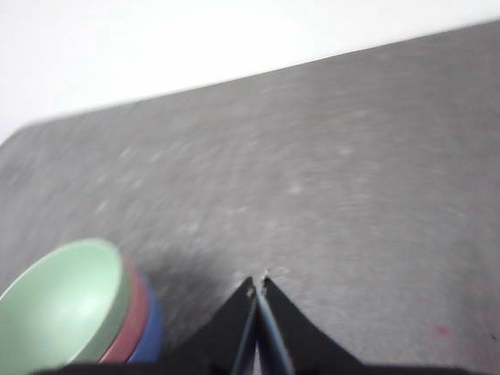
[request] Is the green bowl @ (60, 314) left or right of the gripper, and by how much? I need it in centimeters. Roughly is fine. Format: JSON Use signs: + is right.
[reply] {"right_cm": -20}
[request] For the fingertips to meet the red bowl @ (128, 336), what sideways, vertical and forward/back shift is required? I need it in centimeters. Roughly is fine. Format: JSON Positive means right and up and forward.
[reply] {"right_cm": -11, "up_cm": -14, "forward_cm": 15}
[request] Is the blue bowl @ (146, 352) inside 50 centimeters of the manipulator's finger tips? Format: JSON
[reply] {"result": true}
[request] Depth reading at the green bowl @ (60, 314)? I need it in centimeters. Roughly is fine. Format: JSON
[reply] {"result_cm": 41}
